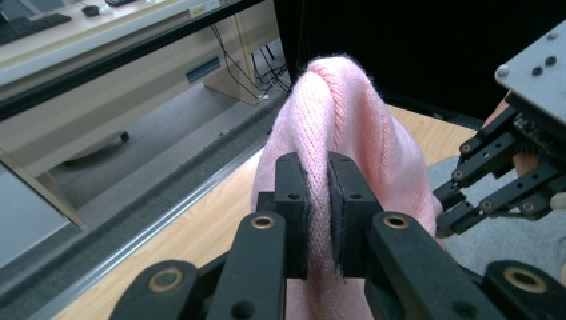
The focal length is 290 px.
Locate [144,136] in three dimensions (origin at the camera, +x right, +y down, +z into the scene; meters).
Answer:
(-0.852, -0.141, 1.786)

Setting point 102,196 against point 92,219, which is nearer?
point 92,219

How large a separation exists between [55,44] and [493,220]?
1.349 m

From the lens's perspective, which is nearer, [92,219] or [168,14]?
[168,14]

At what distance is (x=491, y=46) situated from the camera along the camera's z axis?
105.2 cm

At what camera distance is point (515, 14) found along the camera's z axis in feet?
3.116

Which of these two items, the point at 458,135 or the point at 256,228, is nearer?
the point at 256,228

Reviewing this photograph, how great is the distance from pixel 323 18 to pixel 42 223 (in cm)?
158.2

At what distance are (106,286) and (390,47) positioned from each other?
135.8cm

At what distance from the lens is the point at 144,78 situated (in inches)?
51.49

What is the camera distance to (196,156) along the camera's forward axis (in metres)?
1.573

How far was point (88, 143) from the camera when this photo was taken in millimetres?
1246

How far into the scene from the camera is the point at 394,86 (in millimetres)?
1436

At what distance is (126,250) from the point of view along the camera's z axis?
120.6 centimetres

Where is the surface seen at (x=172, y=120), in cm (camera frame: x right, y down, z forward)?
(-71.0, -25.2, 187.3)

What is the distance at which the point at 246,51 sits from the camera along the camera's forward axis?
166.0 cm

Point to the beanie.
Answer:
(347,127)

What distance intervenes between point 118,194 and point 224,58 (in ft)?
2.964
